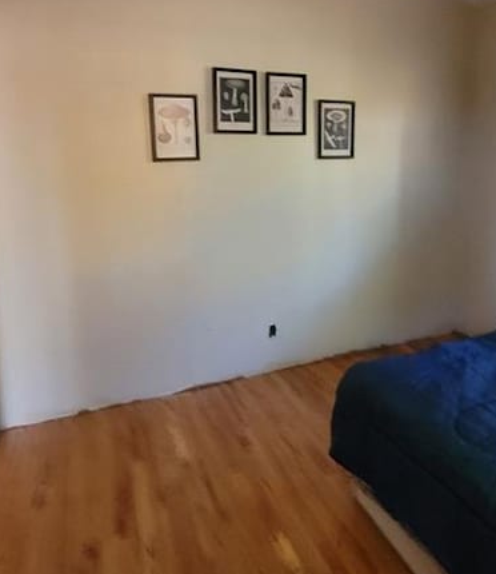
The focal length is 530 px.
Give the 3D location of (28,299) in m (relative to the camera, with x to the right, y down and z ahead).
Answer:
(-1.16, 0.07, 2.84)

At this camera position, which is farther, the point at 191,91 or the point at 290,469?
the point at 191,91

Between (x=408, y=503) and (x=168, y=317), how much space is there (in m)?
1.85

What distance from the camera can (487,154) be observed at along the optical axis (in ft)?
12.1

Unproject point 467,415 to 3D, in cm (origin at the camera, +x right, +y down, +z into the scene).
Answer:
(76, 44, 178)

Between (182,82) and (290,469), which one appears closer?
(290,469)

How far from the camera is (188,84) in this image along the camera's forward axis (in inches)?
116

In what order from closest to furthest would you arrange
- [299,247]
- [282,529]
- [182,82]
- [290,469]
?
1. [282,529]
2. [290,469]
3. [182,82]
4. [299,247]

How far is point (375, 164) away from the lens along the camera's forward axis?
11.8ft

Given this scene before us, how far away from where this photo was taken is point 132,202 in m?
2.95

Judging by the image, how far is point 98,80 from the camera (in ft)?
9.05

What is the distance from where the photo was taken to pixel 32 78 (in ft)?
8.67

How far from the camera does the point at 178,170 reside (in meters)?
3.01

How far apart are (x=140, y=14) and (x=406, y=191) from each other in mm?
2083

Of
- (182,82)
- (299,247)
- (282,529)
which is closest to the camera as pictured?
(282,529)

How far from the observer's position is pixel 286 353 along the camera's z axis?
3.59 m

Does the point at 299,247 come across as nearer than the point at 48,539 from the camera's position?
No

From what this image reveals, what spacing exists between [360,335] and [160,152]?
193cm

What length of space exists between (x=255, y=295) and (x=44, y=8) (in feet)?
6.28

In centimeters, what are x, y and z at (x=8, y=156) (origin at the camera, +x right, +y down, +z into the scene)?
(-119, -65, 268)

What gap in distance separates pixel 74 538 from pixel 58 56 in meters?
2.21

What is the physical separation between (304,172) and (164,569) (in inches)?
93.5

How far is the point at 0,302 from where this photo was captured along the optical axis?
110 inches
